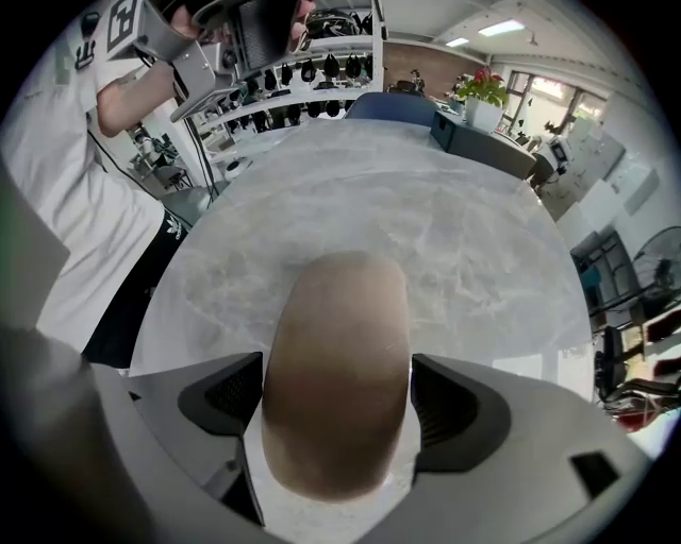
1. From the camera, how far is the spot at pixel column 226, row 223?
Looks like 8.1 in.
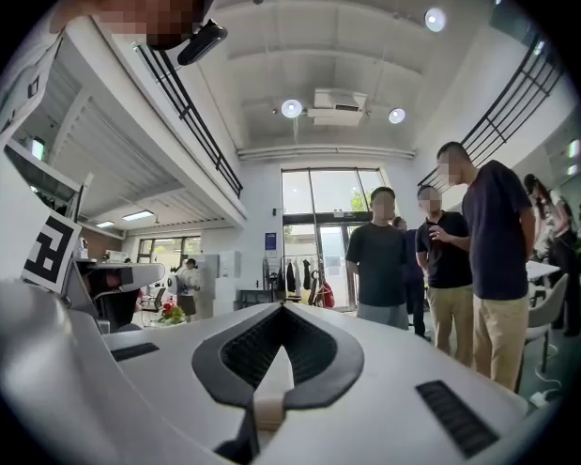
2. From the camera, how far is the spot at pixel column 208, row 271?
Looks like 125.0 in.
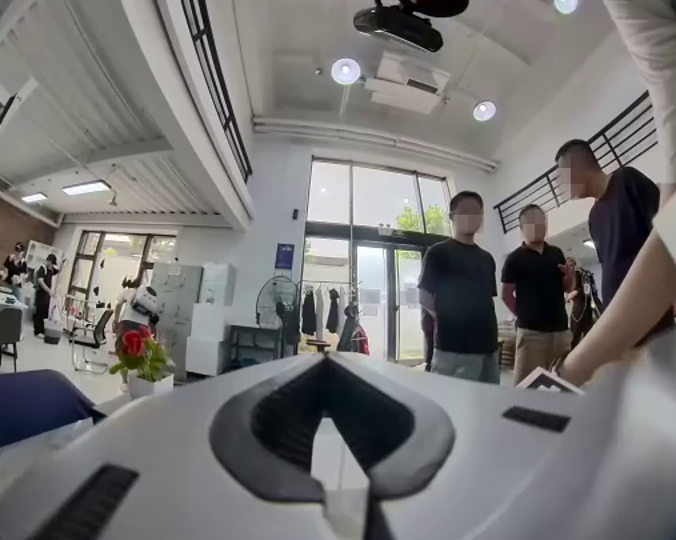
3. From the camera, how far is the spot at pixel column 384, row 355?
Looks like 144.2 in.
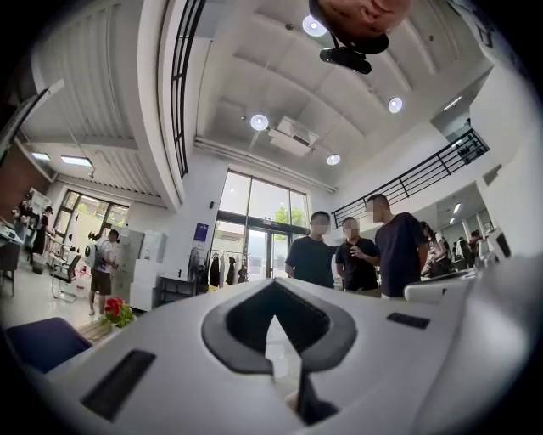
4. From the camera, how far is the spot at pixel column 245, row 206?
Looks like 164.7 in.
